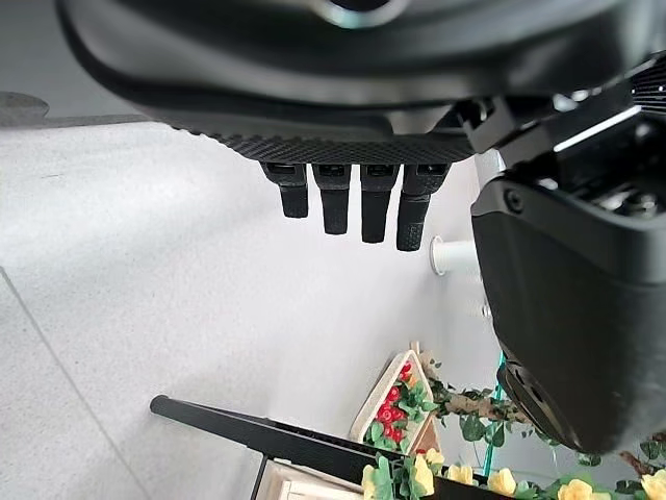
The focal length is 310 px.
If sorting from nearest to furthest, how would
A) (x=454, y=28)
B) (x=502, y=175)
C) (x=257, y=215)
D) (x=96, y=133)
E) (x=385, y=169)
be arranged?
(x=454, y=28) → (x=502, y=175) → (x=385, y=169) → (x=96, y=133) → (x=257, y=215)

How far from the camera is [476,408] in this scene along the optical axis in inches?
47.04

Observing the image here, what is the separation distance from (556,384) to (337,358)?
3.210 ft

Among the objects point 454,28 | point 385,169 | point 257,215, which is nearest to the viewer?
point 454,28

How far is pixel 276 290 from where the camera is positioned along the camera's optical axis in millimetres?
828

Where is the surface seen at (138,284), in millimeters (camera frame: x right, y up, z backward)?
(-377, -43, -565)

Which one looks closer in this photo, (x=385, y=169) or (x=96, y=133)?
(x=385, y=169)

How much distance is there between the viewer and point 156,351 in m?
0.58

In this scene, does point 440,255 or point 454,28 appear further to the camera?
point 440,255

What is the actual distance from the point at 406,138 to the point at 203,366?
27.48 inches

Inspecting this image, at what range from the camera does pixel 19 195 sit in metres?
0.45

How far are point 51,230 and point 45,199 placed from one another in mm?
48

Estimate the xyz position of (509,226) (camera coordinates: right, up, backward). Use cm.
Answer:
(3.4, 0.7, -6.5)

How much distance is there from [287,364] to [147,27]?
33.90 inches

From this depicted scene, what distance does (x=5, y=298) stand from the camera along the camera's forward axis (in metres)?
0.42

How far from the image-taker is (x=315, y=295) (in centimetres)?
95.3

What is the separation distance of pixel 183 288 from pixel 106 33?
2.175 ft

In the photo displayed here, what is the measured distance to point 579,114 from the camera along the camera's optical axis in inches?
2.03

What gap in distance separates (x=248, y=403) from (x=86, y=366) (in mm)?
341

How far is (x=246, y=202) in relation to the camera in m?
0.77

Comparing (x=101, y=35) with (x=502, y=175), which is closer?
(x=101, y=35)

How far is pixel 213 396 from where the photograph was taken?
658 mm

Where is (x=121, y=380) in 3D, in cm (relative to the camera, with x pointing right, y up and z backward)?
(-38.1, -20.1, -52.5)
